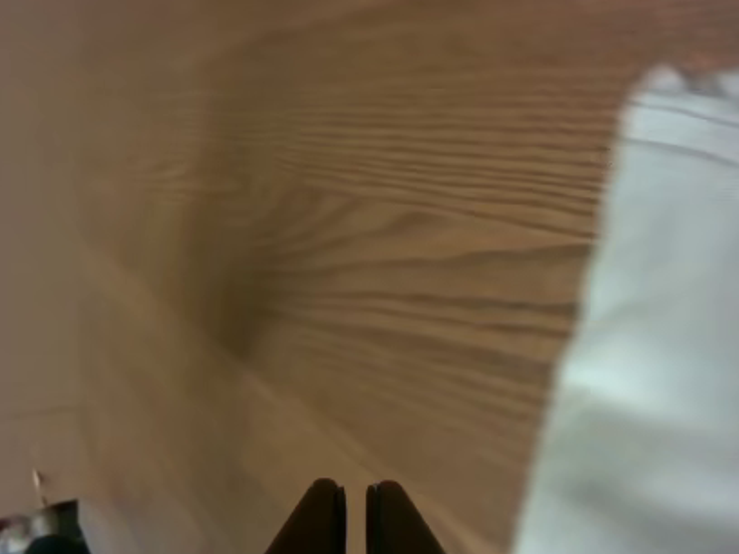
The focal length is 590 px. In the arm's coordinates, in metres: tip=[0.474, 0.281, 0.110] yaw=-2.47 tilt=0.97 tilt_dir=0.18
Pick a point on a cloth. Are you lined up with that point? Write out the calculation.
Cloth: pixel (730, 507)
Going straight down, the gripper lands at: (670, 416)
Gap right in the picture: about 0.016 m
Gap up in the picture: about -0.022 m
Picture right, in the arm's axes = (cos(yaw), sin(yaw)) = (cos(-2.47), sin(-2.47)) = (-0.783, -0.622)
Picture up, in the arm's axes = (-sin(yaw), cos(yaw)) = (0.622, -0.783)
Move = gap right * picture right + gap up * picture up = 0.016 * (-0.783, -0.622) + (-0.022) * (0.622, -0.783) = (-0.026, 0.007) m
New position = tip + move = (0.474, 0.281) + (-0.026, 0.007) = (0.448, 0.288) m
Distance to move = sqrt((-0.026)^2 + 0.007^2) = 0.027 m
Lined up (within 0.02 m)? 0.027 >= 0.02, so no
